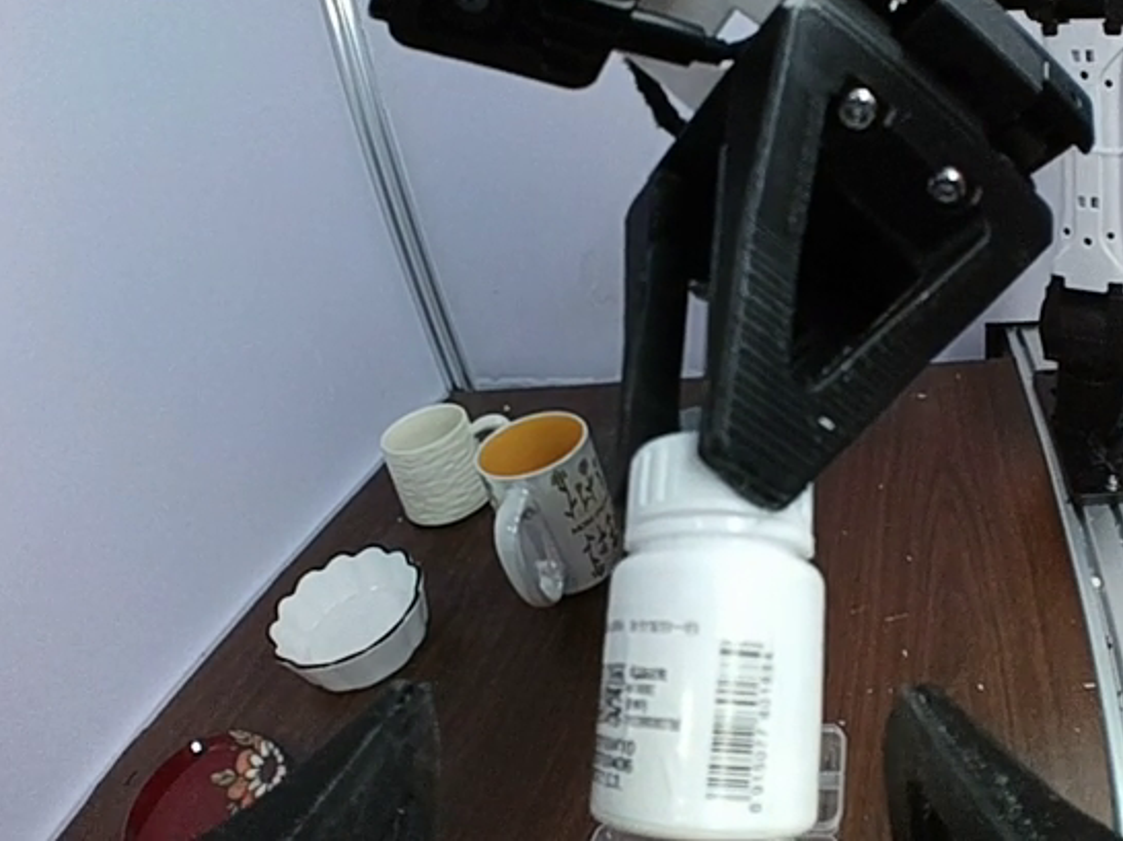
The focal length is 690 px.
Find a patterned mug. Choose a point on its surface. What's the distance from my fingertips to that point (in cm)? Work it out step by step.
Where the fingertips would meet: pixel (664, 727), depth ≈ 9.3 cm
Patterned mug: pixel (558, 531), depth ≈ 48.2 cm
Forward = object depth − fingertip depth = 48.2 − 9.3 = 38.9 cm
Right of the fingertips ≈ -7.1 cm
Down from the fingertips ≈ 6.3 cm
Distance = √(forward² + right² + down²) = √(38.9² + (-7.1)² + 6.3²) = 40.0 cm
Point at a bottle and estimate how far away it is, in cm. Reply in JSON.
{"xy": [712, 661], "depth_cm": 8.4}
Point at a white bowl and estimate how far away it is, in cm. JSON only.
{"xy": [352, 624], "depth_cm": 51.0}
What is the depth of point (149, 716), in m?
0.446
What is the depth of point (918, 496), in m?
0.522
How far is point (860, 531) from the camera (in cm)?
50.7
